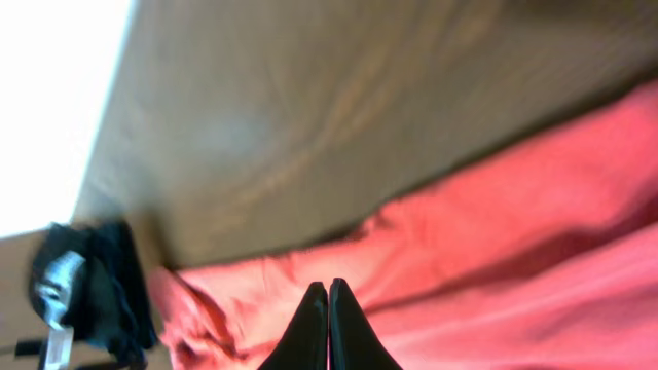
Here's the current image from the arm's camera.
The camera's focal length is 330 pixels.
What distance separates pixel (296, 330) from the camera?
a. 30mm
b. 45mm
c. 66mm
d. 97mm
c.
Depth comparison between pixel (309, 67) and pixel (638, 195): which is farther?
a. pixel (309, 67)
b. pixel (638, 195)
a.
Let me know the depth of pixel (437, 196).
a. 219mm
b. 123mm
a.
